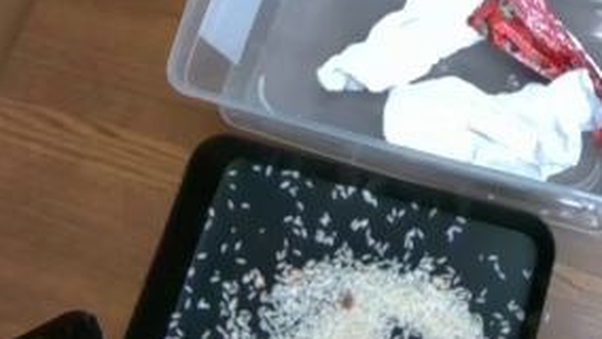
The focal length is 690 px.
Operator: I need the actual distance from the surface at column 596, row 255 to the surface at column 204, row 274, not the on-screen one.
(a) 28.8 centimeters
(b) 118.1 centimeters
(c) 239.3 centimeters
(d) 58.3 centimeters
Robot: (a)
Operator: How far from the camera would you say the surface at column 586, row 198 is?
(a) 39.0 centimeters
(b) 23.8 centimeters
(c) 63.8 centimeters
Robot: (a)
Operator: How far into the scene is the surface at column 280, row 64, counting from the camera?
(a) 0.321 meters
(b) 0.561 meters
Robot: (b)
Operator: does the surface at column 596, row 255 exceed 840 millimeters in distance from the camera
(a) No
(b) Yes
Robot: (a)
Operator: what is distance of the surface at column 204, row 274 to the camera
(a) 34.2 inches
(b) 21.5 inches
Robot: (b)
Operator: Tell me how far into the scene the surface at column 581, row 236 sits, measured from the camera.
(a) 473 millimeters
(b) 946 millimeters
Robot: (a)
